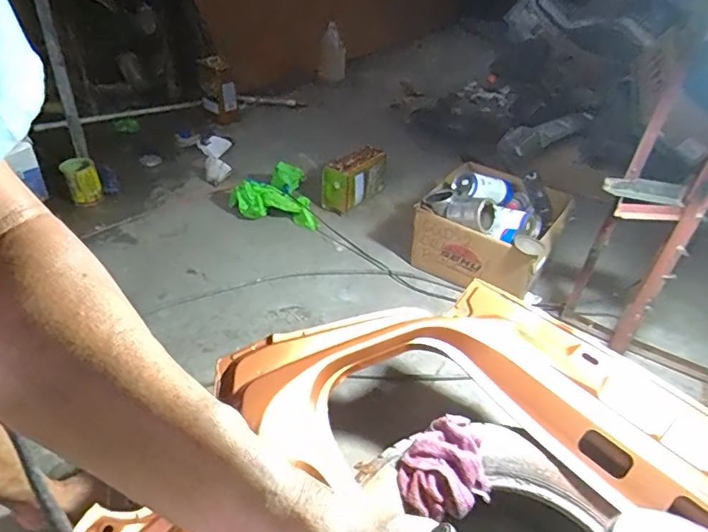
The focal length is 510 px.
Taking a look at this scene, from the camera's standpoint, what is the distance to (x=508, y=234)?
141.9 cm

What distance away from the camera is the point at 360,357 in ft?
3.078

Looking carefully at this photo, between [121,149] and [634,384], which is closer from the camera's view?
[634,384]

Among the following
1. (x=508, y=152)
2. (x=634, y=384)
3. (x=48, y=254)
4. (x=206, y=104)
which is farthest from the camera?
(x=206, y=104)

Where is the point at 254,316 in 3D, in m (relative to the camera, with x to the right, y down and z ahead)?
(-0.276, 0.141, 1.436)

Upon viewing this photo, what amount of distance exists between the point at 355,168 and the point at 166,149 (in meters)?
0.927

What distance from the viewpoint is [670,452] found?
814 mm

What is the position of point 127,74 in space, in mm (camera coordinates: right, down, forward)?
(-1025, -866, 2386)

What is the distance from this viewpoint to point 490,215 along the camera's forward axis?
1473 millimetres

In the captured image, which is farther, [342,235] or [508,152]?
[508,152]

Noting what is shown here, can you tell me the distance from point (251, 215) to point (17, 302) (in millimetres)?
1507

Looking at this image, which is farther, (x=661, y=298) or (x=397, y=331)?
(x=661, y=298)

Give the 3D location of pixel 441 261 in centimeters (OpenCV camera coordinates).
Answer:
(26.3, -1.4, 151.4)

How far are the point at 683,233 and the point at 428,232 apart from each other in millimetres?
645

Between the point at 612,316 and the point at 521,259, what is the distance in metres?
0.348

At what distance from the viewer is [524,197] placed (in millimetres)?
1593

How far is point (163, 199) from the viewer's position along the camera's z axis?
6.199 ft

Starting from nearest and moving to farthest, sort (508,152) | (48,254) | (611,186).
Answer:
(48,254) → (611,186) → (508,152)

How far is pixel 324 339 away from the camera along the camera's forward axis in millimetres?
951

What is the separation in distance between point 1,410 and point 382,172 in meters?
1.652

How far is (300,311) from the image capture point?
1.428 m

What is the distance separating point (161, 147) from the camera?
223.0 cm

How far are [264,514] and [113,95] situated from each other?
2546 mm
